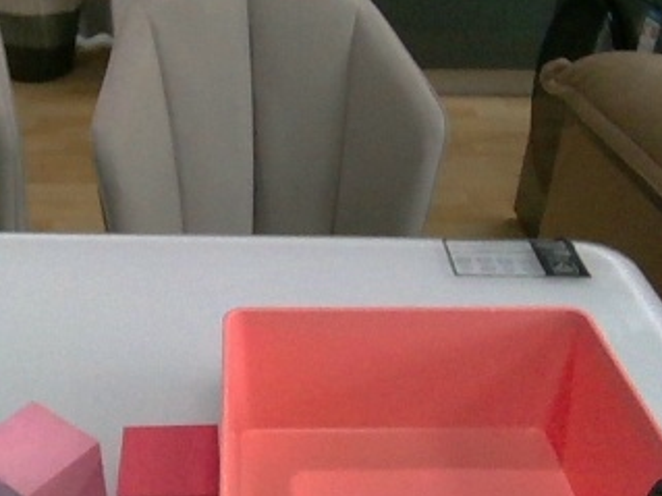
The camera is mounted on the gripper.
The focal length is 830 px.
**Question:** how far away is the surface at 337,7 from the camera in this shot
**Answer:** Looking through the camera, the surface at 337,7 is about 115.1 cm away.

**Question:** How far does the camera sit from the small label at pixel 511,256?
**Answer:** The small label at pixel 511,256 is at a depth of 88.6 cm.

**Question:** By what amount is the surface at 225,117 deeper than the surface at 629,295?
**Answer:** Depth-wise, the surface at 225,117 exceeds the surface at 629,295 by 29.5 cm.

**Question:** Q: distance between the surface at 615,463 and the small label at pixel 511,256?
**Answer:** From the surface at 615,463 to the small label at pixel 511,256 it is 37.7 cm.

**Question:** From the camera's point of view, is the surface at 343,357 or the surface at 656,100 farther away?
**Answer:** Between the surface at 343,357 and the surface at 656,100, the one that lies farther from the camera is the surface at 656,100.

**Question:** From this vantage point, how far off is the surface at 615,463?
**Answer:** Looking through the camera, the surface at 615,463 is about 53.0 cm away.

**Question:** How much distance separates the camera from the surface at 187,210?
**Answer:** Relative to the camera, the surface at 187,210 sits at a depth of 117.2 cm.

